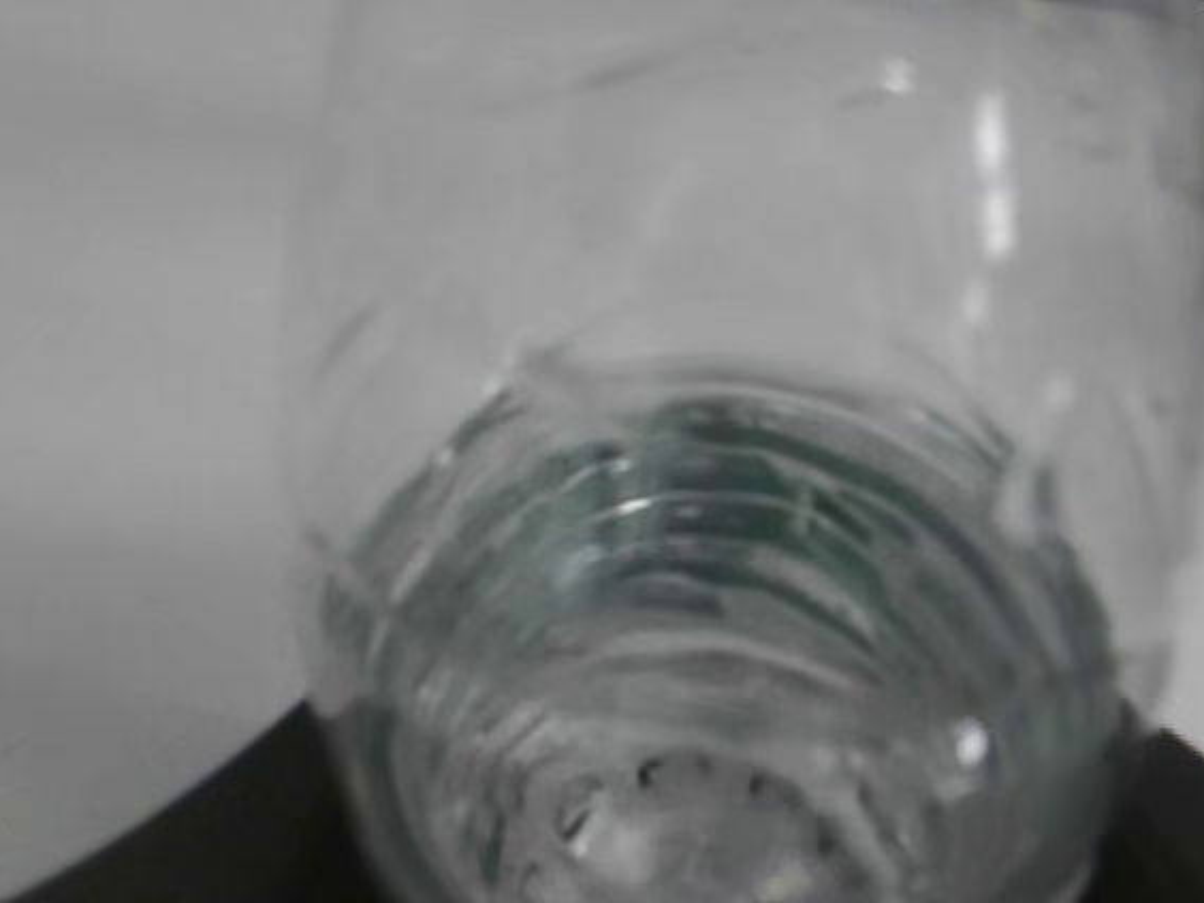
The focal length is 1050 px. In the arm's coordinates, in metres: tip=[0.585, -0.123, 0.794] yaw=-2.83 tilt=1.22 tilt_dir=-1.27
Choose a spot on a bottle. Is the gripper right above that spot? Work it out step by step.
Bottle: at (746, 455)
Where the gripper would land: (688, 884)
Offset right in the picture ~ 0.011 m
Offset up in the picture ~ 0.077 m
Picture right, in the arm's axes = (cos(yaw), sin(yaw)) = (cos(-2.83), sin(-2.83)) = (-0.952, -0.307)
Picture up, in the arm's axes = (-sin(yaw), cos(yaw)) = (0.307, -0.952)
Move = offset right * picture right + offset up * picture up = 0.011 * (-0.952, -0.307) + 0.077 * (0.307, -0.952) = (0.013, -0.077) m
New position = tip + move = (0.585, -0.123) + (0.013, -0.077) = (0.598, -0.200) m
Length of the move = sqrt(0.013**2 + (-0.077)**2) = 0.078 m
Lined up (within 0.02 m)? 0.078 >= 0.02, so no
